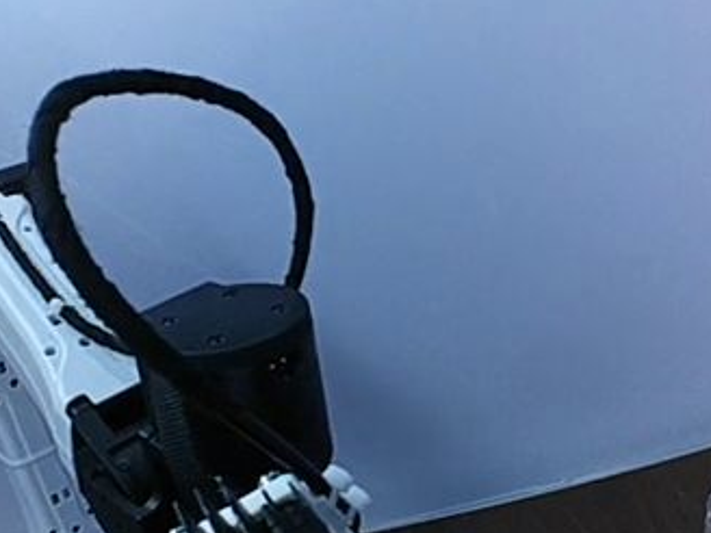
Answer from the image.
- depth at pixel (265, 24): 640 mm
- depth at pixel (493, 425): 780 mm
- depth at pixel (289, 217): 694 mm
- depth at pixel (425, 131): 683 mm
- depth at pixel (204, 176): 675 mm
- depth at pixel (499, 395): 770 mm
